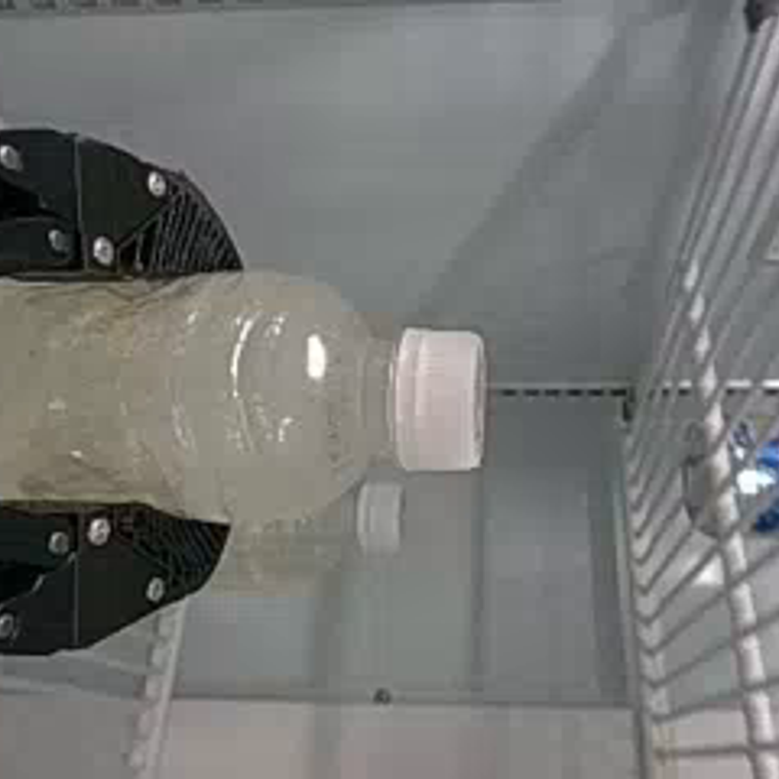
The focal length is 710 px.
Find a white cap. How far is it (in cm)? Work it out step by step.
Position in the image: (439, 358)
Opposite edges: (439, 332), (439, 469)
Apparent size = 469 − 332 = 137 px
Actual size ≈ 2.9 cm
Distance from the camera = focal length × actual size / apparent size = 710 × 2.9 / 137 = 15.0 cm
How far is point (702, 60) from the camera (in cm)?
24.7
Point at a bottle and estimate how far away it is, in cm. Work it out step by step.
Position in the image: (202, 397)
Opposite edges: (181, 280), (181, 514)
Apparent size = 514 − 280 = 234 px
Actual size ≈ 4.8 cm
Distance from the camera = focal length × actual size / apparent size = 710 × 4.8 / 234 = 14.6 cm
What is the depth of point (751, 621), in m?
0.241
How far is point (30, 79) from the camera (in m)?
0.261
